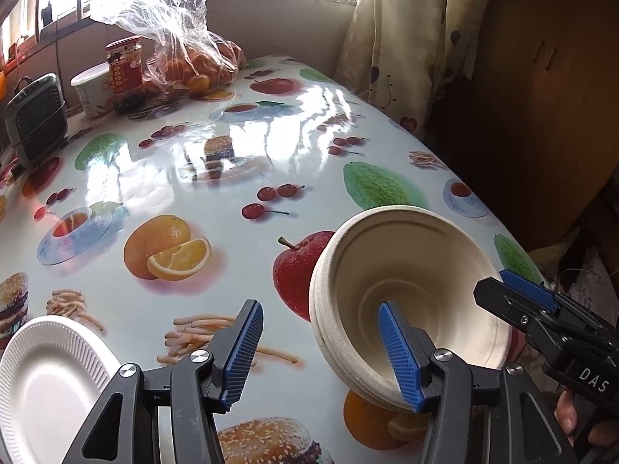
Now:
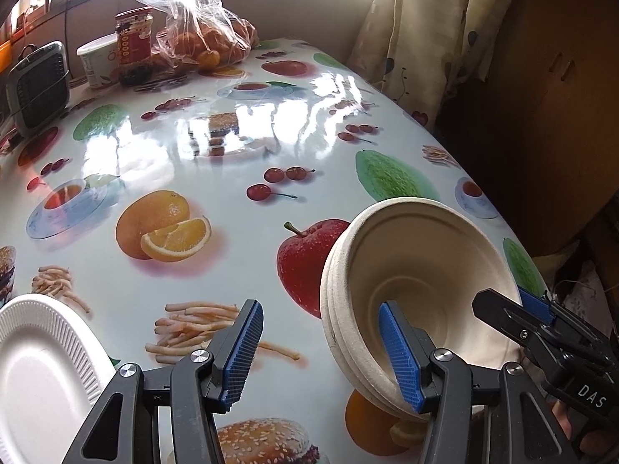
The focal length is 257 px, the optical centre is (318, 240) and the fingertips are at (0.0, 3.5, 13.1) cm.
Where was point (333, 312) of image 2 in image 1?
[320, 316]
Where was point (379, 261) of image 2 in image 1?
[366, 267]
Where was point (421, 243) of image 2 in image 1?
[405, 247]
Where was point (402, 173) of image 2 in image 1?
[389, 181]
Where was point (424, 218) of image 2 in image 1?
[407, 224]
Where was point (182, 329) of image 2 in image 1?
[189, 340]
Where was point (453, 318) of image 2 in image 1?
[443, 317]
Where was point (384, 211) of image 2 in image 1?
[366, 221]
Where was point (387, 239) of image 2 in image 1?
[371, 246]
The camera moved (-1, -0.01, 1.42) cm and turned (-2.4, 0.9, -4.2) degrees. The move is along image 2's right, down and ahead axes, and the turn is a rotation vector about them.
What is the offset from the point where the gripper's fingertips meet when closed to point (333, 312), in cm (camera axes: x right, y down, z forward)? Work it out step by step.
Same point in image 1: (320, 316)
Lens distortion: small
With the camera's turn undone = (320, 316) rotated by (2.4, -0.9, 4.2) degrees = (311, 304)
Disparity in x = 311 - 333 = -22 px
Pixels from centre = 311 - 318 = -7 px
Depth = (focal length · move right - pixels from centre · move ahead) / disparity = (257 · (-1) - (-7) · 1.42) / (-22) = (-257 - (-9.94)) / (-22) = -247.06 / (-22) = 11.2 cm
Right of the camera = (x - centre x) · depth / focal length = (333 - 318) · 11.2 / 257 = 0.7 cm
Down from the camera = (y - centre y) · depth / focal length = (312 - 240) · 11.2 / 257 = 3.1 cm
Offset = (right, down, depth) - fingertips = (0.7, 3.1, 11.2) - (0.0, 3.5, 13.1) = (0.7, -0.4, -1.9) cm
If I closed now, would that point be between the fingertips? yes
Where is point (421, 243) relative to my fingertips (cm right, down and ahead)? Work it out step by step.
Same point in image 1: (405, 247)
Lens distortion: too large to triangulate
Depth ≈ 16.0 cm
Right of the camera ≈ 6.8 cm
Down from the camera ≈ 0.2 cm
Offset = (right, down, depth) - fingertips = (6.8, 0.2, 16.0) - (0.0, 3.5, 13.1) = (6.8, -3.3, 2.9) cm
If I closed now, would that point be between the fingertips? no
